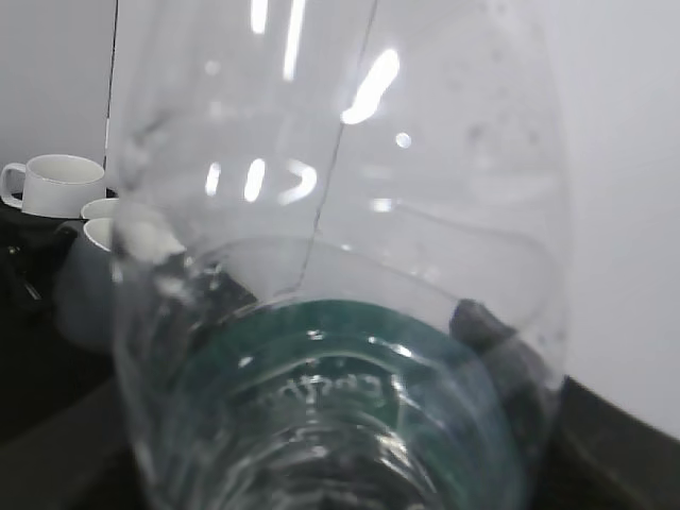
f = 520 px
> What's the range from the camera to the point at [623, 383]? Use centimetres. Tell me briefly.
The distance between the lens and the point at [623, 383] is 40.7 centimetres.
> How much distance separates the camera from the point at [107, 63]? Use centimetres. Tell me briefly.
The point at [107, 63] has a depth from the camera of 58.5 centimetres.
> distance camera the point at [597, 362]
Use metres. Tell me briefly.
Seen from the camera, the point at [597, 362] lies at a depth of 0.415 metres.
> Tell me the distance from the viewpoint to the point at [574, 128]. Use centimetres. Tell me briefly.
Relative to the camera, the point at [574, 128] sits at a depth of 38.6 centimetres.
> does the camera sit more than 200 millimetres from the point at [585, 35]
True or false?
True.
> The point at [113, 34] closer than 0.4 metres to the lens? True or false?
False.
